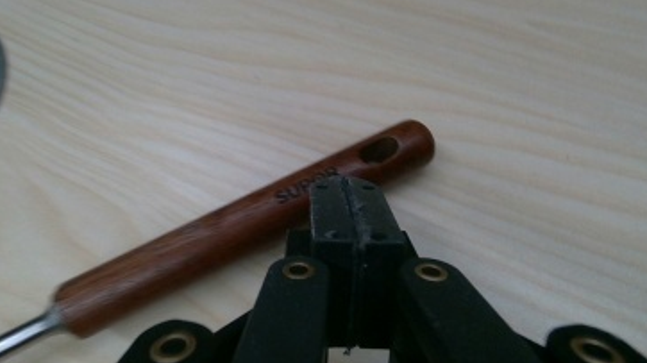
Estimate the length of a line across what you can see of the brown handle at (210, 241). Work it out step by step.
Real size ~ 13.0 cm
Endpoints: (61, 316), (429, 133)
Size in pixels = sqrt((429 - 61)**2 + (316 - 133)**2) = 411 px
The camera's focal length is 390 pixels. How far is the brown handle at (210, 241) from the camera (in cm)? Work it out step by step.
Distance from the camera = focal length * real size / size in pixels = 390 * 13.0 / 411 = 12.3 cm
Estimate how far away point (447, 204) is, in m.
0.14
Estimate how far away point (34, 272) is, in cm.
13.1
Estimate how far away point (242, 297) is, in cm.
12.5
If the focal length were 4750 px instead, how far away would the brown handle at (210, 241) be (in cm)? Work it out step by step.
Distance from the camera = focal length * real size / size in pixels = 4750 * 13.0 / 411 = 150.2 cm
